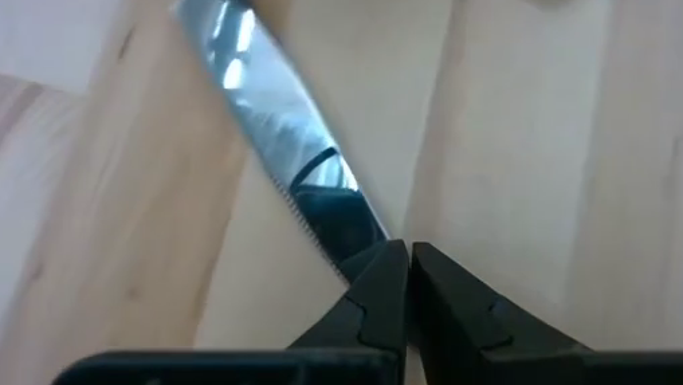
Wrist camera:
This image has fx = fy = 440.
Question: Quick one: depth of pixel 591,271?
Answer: About 11.0 cm

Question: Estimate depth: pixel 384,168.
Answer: About 10.9 cm

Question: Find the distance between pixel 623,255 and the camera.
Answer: About 11.1 cm

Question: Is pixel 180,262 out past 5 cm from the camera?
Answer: Yes

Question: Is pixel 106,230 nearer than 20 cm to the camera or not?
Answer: Yes

